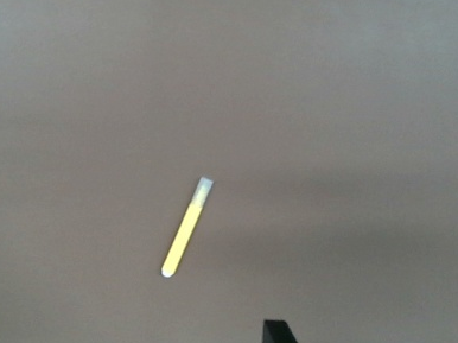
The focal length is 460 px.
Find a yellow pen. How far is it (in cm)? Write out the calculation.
Location: (184, 228)
Endpoints: (165, 277), (208, 178)
Apparent span = sqrt((208 - 165)^2 + (277 - 178)^2) = 108 px
Real span: about 13.8 cm
Depth = focal length * real span / apparent span = 460 * 13.8 / 108 = 58.8 cm
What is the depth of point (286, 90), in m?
0.54
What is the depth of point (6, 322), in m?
0.59
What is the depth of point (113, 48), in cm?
52.7
